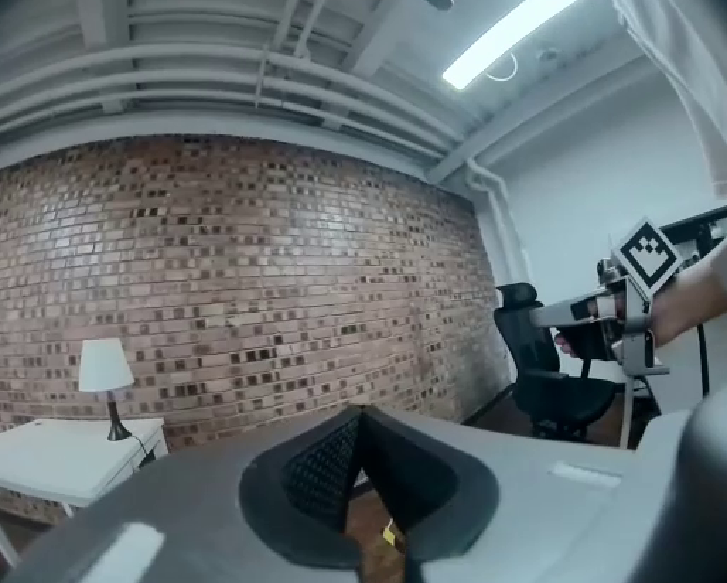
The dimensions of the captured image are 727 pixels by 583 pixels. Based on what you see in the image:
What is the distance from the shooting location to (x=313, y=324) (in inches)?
44.96

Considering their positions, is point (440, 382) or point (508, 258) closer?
point (440, 382)

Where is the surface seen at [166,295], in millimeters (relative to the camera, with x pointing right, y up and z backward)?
(-929, -8, -791)

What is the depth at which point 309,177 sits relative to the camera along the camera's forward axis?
134.1 cm

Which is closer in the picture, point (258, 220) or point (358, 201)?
point (258, 220)

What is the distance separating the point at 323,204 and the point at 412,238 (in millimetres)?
770

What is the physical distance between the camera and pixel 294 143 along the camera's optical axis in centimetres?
134.7

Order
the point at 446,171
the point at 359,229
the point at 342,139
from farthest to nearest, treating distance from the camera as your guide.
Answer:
1. the point at 446,171
2. the point at 342,139
3. the point at 359,229

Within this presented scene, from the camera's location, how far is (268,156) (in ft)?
3.997

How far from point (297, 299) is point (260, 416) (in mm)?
637

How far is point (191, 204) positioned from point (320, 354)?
3.582 feet

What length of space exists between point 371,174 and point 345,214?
0.524m

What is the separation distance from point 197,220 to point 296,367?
37.24 inches

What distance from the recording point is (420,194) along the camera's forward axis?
76.35 inches

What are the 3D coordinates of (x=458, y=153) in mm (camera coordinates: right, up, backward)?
(909, 1321, -1758)

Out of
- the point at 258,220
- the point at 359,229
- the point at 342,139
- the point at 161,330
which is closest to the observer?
the point at 161,330

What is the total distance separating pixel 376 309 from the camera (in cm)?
137.8

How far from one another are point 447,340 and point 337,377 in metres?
0.993

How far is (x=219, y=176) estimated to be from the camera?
1.033 m

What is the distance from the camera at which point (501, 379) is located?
200.9cm

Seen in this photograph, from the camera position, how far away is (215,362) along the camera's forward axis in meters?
0.850

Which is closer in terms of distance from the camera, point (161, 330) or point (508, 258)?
point (161, 330)

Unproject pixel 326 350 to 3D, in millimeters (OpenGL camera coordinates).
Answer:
(-208, -326, -1145)
